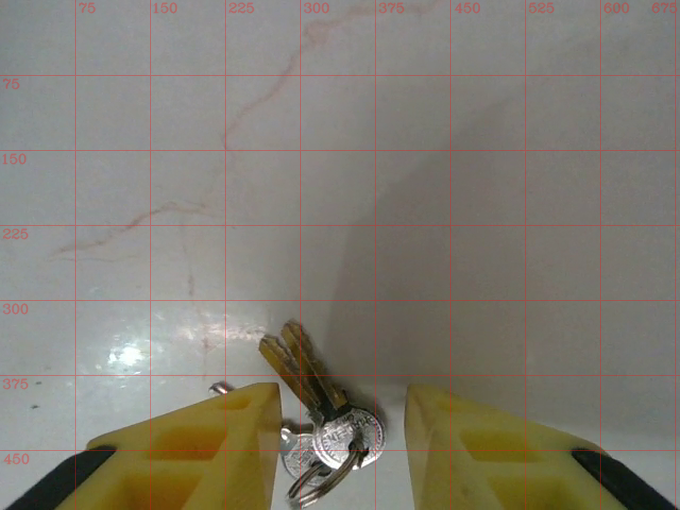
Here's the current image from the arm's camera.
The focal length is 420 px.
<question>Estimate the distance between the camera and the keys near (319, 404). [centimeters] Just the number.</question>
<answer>10.3</answer>
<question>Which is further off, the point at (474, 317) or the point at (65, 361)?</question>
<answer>point at (65, 361)</answer>
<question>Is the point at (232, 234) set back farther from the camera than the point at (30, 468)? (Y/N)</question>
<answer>N.</answer>
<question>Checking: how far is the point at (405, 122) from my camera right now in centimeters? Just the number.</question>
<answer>8.3</answer>
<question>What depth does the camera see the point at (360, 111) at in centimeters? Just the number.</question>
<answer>8.4</answer>
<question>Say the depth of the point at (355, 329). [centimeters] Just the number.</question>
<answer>9.7</answer>
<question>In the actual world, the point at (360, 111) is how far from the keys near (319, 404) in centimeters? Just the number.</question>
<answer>6.9</answer>
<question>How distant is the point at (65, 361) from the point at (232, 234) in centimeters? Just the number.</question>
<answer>6.6</answer>
